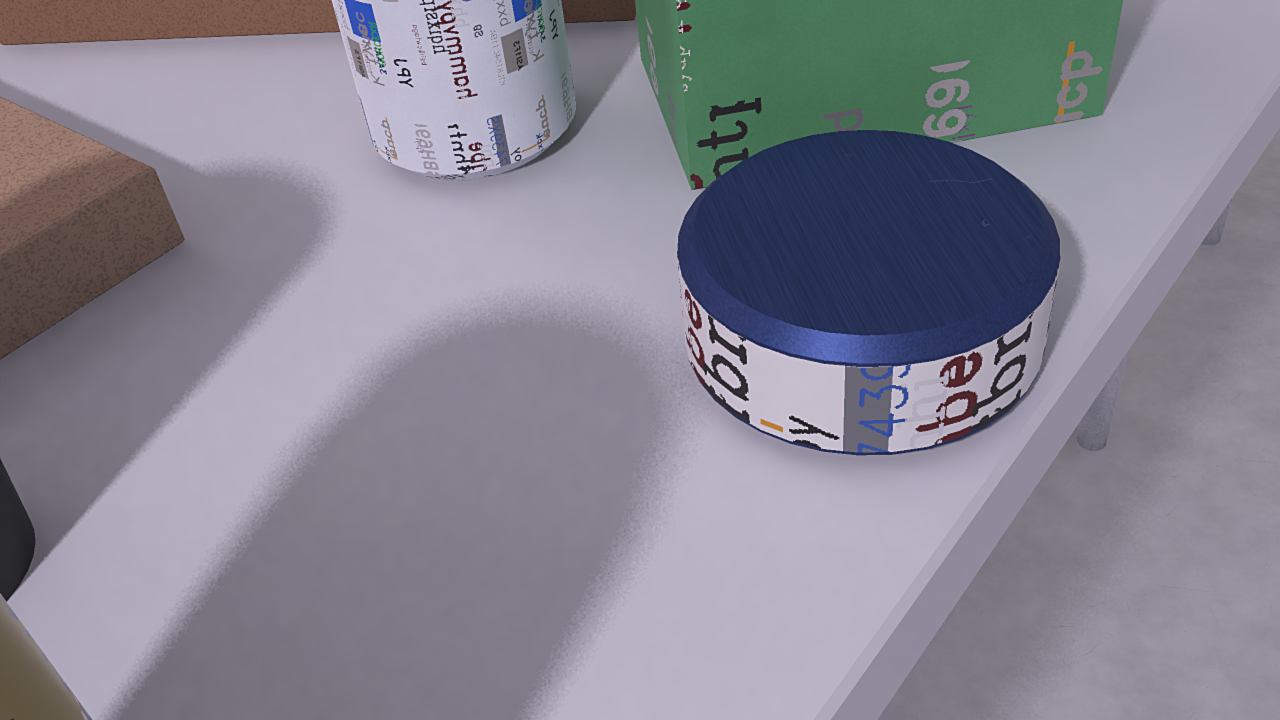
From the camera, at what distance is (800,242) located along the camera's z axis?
0.270 m

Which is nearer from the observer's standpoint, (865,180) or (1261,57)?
(865,180)

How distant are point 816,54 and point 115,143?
9.15 inches

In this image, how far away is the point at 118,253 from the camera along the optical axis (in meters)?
0.338

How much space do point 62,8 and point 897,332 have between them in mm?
357

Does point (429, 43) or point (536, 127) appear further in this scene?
point (536, 127)

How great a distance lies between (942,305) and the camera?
25.0cm

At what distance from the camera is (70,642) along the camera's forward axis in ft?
0.822

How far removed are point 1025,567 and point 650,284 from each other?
2.916 ft

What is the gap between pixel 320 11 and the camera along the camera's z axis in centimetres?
44.0

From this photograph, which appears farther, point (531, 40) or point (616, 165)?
point (616, 165)

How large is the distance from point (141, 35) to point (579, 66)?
17.3 centimetres

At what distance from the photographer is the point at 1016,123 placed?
0.354 m

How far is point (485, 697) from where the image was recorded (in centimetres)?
23.2

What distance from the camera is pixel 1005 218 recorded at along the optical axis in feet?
0.883

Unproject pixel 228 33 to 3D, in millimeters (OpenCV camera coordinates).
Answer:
(-152, -121, 450)

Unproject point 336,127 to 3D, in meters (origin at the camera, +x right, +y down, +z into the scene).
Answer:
(-0.099, -0.075, 0.395)
